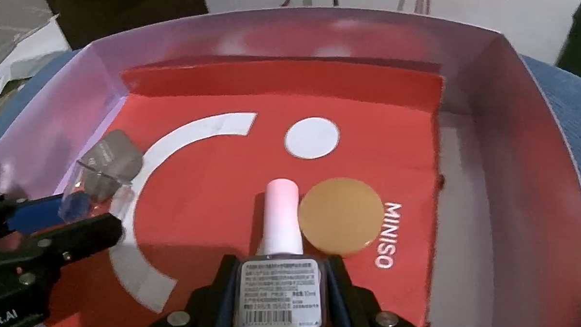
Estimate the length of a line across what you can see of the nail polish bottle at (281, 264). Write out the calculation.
Physical size ≈ 2.9 cm
Opposite edges: (242, 264), (320, 264)
Apparent size = 320 - 242 = 78 px
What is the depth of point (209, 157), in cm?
18.3
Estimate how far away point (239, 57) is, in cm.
18.8
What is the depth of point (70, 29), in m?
0.640
